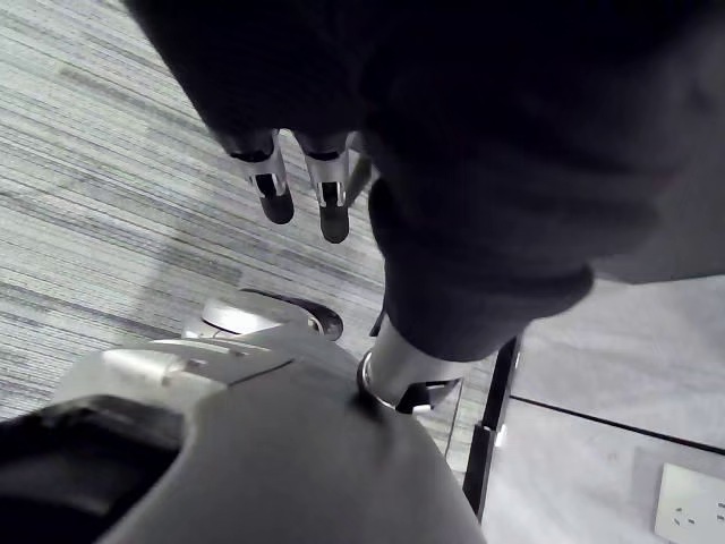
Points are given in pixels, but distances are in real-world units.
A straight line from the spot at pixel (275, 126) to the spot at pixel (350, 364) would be eleven centimetres long.
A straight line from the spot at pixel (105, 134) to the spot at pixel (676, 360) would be eighty-three centimetres long.
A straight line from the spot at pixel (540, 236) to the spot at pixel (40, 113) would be sixty-eight centimetres long.
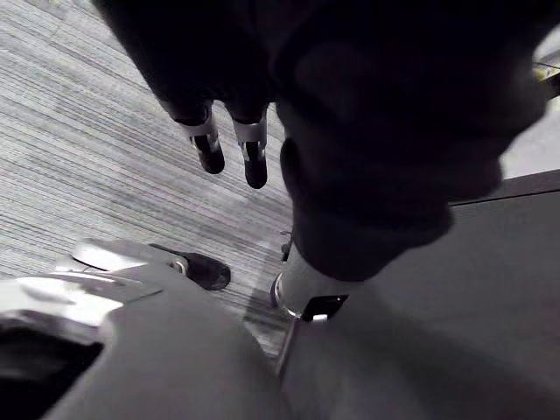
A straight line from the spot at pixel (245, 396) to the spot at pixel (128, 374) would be four centimetres long.
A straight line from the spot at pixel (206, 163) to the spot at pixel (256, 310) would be forty-seven centimetres long.
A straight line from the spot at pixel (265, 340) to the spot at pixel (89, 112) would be sixty centimetres long.
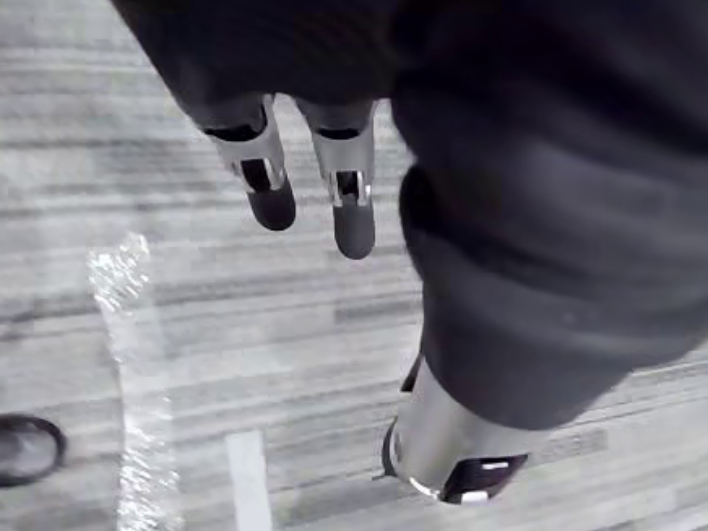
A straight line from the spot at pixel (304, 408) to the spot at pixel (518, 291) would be forty-seven centimetres long.
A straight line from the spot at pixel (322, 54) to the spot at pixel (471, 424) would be seven centimetres long.
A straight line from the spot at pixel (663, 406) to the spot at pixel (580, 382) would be sixty-six centimetres long.
